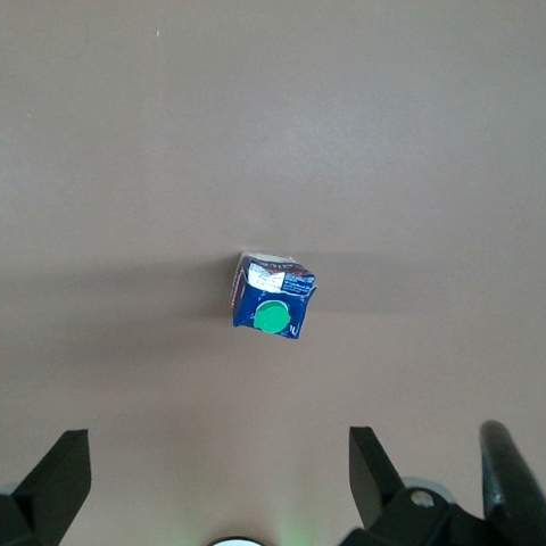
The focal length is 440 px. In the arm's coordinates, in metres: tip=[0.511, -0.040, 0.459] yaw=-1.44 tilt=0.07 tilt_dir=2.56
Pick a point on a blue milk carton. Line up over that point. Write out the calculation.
Blue milk carton: pixel (274, 287)
Where the gripper would land: (246, 292)
Error right in the picture ≈ 0.027 m
Error up in the picture ≈ 0.006 m
Picture right, in the arm's axes = (cos(yaw), sin(yaw)) = (cos(-1.44), sin(-1.44)) = (0.130, -0.991)
Picture up, in the arm's axes = (-sin(yaw), cos(yaw)) = (0.991, 0.130)
Move = error right * picture right + error up * picture up = 0.027 * (0.130, -0.991) + 0.006 * (0.991, 0.130) = (0.009, -0.026) m
New position = tip + move = (0.511, -0.040) + (0.009, -0.026) = (0.520, -0.066) m
Length of the move = sqrt(0.009^2 + (-0.026)^2) = 0.028 m
Lined up already (within 0.02 m)? 0.028 >= 0.02, so no
